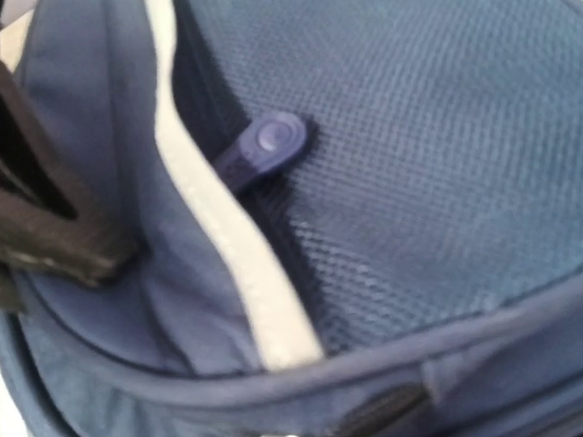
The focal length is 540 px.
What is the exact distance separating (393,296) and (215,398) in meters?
0.038

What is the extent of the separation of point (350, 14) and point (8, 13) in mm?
628

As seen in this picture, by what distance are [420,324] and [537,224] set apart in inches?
1.26

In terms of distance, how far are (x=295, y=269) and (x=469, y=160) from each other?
0.045m

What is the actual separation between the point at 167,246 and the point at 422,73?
72 millimetres

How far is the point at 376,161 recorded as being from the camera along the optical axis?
0.116m

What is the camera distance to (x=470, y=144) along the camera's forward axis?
0.373ft

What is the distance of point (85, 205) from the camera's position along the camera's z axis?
0.339 ft

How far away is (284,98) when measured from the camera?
4.98 inches

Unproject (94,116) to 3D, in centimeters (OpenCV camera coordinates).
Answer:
(-5.3, -2.7, 13.8)

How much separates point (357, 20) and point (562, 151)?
0.064m

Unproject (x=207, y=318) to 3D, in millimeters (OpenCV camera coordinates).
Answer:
(-15, 18, 97)

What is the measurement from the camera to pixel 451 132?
115 mm

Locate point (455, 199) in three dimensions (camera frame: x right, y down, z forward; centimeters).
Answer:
(3.6, -0.4, 11.5)

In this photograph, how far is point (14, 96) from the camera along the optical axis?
0.120m

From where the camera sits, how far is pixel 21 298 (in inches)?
3.98

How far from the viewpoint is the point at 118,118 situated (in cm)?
13.7

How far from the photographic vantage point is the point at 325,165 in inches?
4.53
